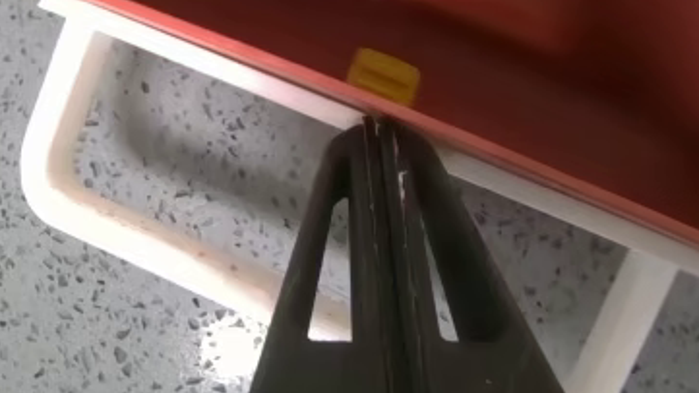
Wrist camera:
Is it more than 9.7cm from the camera to the point at 556,41? Yes or no?
=> Yes.
depth of the point at 610,132
=> 15.7cm.
Depth-wise, the point at 595,130 or the point at 202,219: which comes first?
=> The point at 595,130.
Camera-to-point at 24,95 range?
=> 19.2cm.
Camera distance of the point at 49,188?
=> 15.3cm.
What is the depth value of the point at 659,70?
=> 15.6cm.
